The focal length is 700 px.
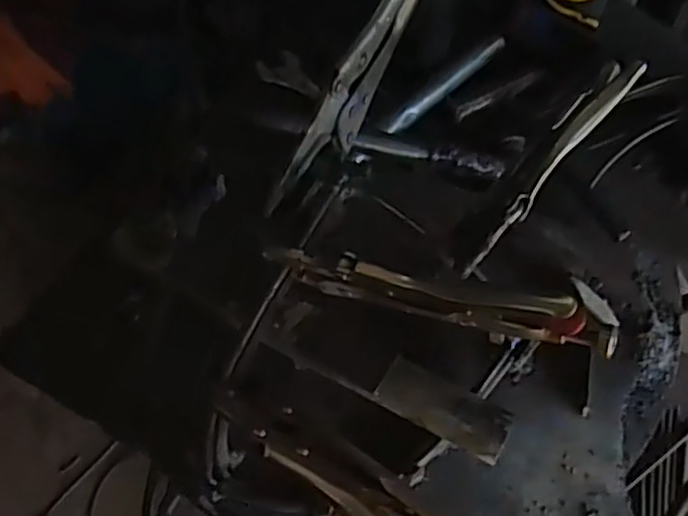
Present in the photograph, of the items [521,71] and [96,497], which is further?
[96,497]

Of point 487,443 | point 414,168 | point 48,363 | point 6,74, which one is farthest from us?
point 6,74

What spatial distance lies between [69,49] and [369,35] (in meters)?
1.010

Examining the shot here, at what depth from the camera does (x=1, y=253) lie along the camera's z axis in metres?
1.348

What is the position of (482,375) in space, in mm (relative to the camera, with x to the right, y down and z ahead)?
(91, 77, 455)

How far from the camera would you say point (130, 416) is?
0.460 meters

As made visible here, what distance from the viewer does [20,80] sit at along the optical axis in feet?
3.955

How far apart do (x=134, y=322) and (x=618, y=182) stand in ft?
1.259

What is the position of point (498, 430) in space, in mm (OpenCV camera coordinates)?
(91, 102, 409)

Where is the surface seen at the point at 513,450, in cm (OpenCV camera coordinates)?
(11.0, 12.5, 45.1)

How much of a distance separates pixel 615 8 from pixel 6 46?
3.168ft

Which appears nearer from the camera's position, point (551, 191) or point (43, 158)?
point (551, 191)

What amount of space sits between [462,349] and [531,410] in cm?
6.0

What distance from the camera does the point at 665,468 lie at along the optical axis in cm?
71.6

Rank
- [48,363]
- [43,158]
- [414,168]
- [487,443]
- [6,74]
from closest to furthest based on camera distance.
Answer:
[487,443]
[48,363]
[414,168]
[6,74]
[43,158]

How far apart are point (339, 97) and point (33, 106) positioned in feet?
3.305

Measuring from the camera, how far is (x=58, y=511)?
1262 mm

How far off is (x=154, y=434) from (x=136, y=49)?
110.6 cm

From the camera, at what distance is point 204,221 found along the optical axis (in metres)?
0.516

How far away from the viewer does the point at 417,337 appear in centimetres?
47.3

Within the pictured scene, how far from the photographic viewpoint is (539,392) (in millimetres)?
460

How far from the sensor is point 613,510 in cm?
42.5

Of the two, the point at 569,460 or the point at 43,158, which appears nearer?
the point at 569,460
